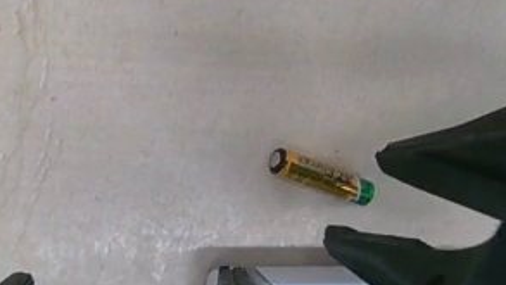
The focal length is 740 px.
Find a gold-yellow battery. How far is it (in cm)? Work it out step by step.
Pixel: (294, 166)
Endpoints: (270, 157), (374, 195)
Apparent span = √((374 − 270)² + (195 − 157)²) = 111 px
Actual span ≈ 4.4 cm
Distance = focal length × actual span / apparent span = 740 × 4.4 / 111 = 29.3 cm
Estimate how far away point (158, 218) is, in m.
0.277
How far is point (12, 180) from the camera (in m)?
0.259
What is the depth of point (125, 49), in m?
0.260
